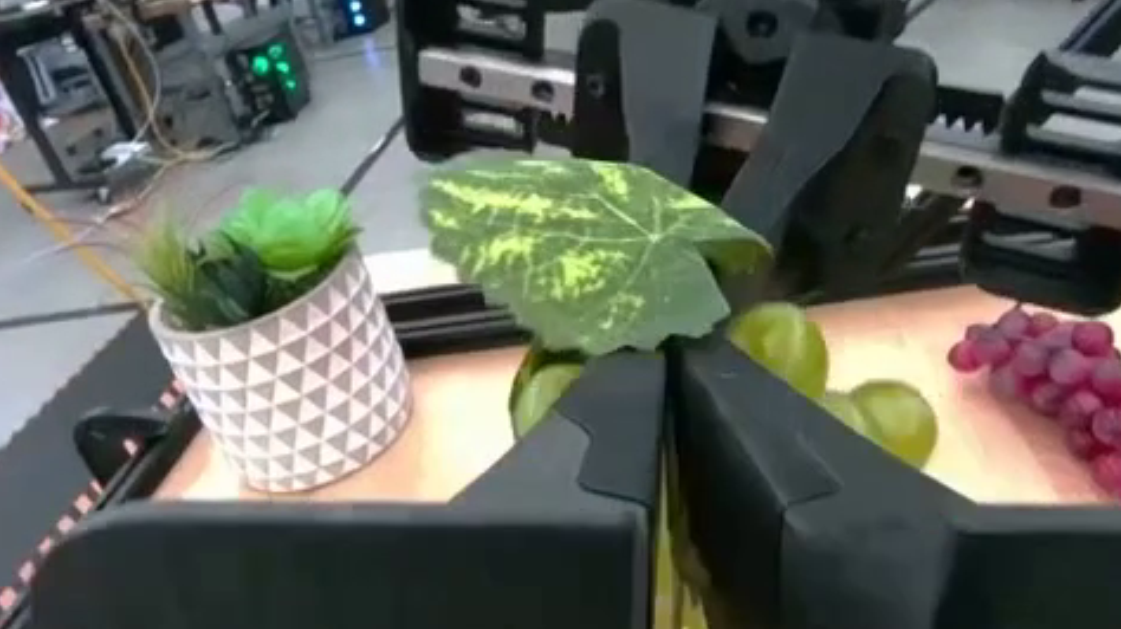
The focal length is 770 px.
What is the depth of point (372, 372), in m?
0.49
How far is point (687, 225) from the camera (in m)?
0.11
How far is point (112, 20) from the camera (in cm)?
415.1
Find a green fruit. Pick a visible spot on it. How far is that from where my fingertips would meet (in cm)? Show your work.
Where the fingertips would meet: pixel (656, 359), depth ≈ 11.0 cm
Green fruit: pixel (772, 334), depth ≈ 11.6 cm
Ahead = object depth - fingertip depth = 11.6 - 11.0 = 0.6 cm
Right of the fingertips ≈ 1.8 cm
Down from the fingertips ≈ -0.2 cm
Distance = sqrt(ahead^2 + right^2 + down^2) = sqrt(0.6^2 + 1.8^2 + (-0.2)^2) = 1.9 cm
